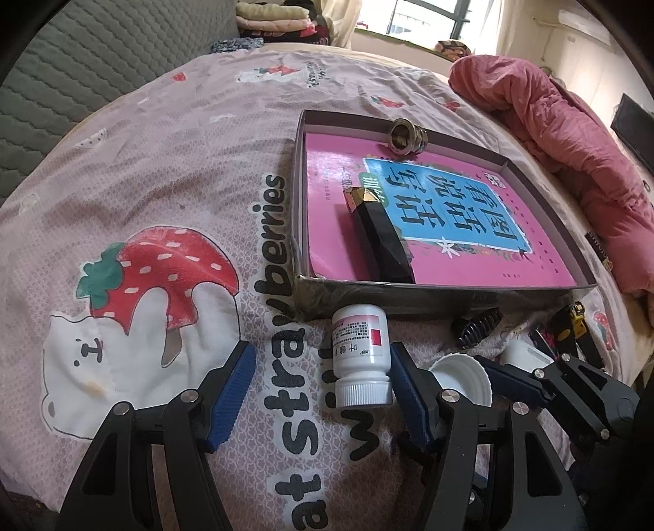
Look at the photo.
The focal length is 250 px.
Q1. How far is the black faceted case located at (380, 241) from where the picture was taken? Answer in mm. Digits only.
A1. 133

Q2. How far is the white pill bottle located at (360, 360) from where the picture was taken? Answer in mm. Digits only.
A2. 100

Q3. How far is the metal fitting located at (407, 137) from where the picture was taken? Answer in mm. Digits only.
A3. 227

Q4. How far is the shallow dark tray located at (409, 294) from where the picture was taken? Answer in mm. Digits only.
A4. 114

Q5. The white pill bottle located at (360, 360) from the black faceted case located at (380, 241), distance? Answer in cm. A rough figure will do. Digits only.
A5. 7

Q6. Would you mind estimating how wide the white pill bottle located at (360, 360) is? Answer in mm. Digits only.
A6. 25

